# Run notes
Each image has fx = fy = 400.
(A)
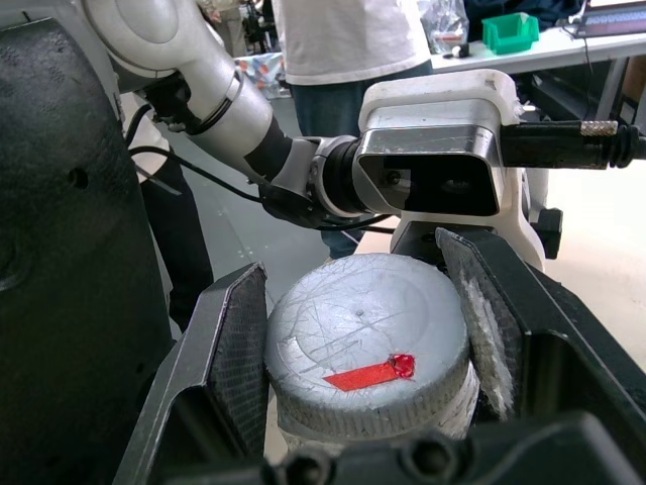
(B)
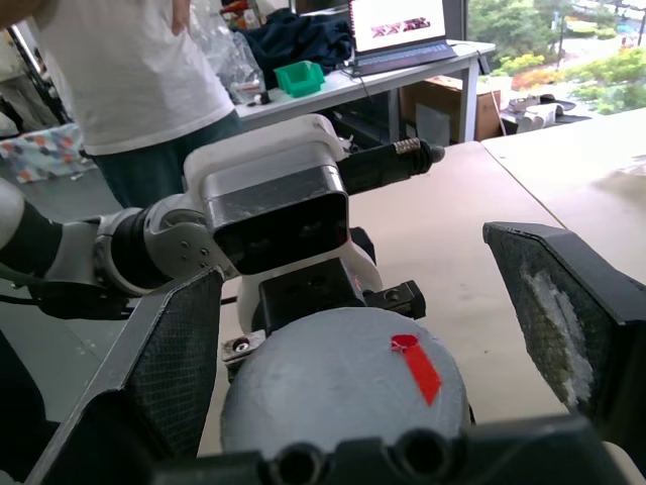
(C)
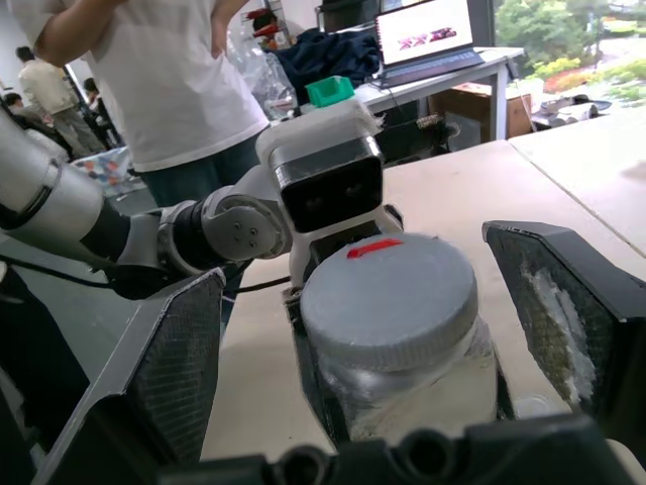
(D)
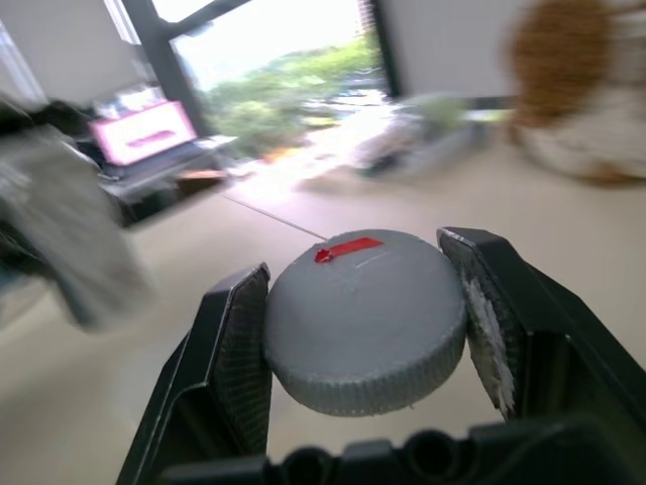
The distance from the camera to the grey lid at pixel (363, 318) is 8.1 centimetres.
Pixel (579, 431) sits 5.1 centimetres from the camera.
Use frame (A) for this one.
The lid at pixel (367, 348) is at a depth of 8.2 centimetres.
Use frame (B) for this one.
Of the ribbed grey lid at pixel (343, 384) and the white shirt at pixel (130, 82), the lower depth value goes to the ribbed grey lid.
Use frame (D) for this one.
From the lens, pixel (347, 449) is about 6.1 centimetres away.
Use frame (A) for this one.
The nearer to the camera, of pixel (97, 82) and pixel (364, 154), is pixel (364, 154).
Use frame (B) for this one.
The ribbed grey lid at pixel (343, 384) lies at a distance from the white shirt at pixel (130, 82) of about 110.5 centimetres.
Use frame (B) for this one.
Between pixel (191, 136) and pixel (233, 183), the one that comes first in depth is pixel (233, 183).
